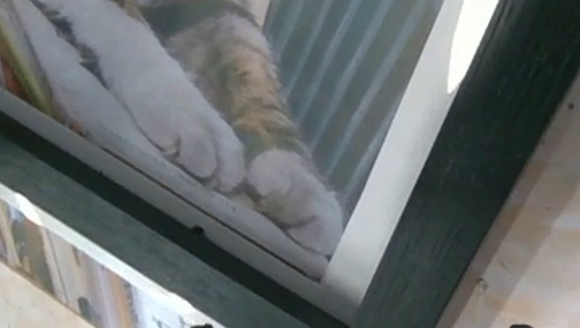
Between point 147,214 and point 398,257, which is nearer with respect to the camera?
point 398,257

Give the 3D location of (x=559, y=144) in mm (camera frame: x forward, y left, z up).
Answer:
(165, -66, 5)

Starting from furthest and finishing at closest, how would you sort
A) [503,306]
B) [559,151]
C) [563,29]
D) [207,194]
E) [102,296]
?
[102,296], [207,194], [503,306], [559,151], [563,29]

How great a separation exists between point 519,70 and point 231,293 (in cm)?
11.7

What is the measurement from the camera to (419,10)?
17.0 centimetres

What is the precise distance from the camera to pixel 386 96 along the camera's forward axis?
0.603 ft

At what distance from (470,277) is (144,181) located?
0.370 feet

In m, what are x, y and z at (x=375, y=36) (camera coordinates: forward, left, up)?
(0.179, -0.022, 0.032)

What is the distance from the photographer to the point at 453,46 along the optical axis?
16.9 cm

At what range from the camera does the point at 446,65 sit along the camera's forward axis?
17.2 cm

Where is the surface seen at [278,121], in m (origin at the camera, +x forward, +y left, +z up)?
(0.204, 0.003, 0.012)

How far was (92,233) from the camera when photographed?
251 mm

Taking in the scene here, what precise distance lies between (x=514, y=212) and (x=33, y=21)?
0.162m

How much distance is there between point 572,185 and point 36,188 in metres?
0.182

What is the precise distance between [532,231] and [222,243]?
102 millimetres

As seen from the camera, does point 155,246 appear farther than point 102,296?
No

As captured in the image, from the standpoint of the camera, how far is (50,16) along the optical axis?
0.234m

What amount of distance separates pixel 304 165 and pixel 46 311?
165 millimetres

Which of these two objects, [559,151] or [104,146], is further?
[104,146]

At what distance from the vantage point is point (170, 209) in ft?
0.786

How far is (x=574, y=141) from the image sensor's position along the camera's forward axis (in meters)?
0.163

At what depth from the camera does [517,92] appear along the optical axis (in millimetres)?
153

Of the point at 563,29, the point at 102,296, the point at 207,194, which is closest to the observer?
the point at 563,29
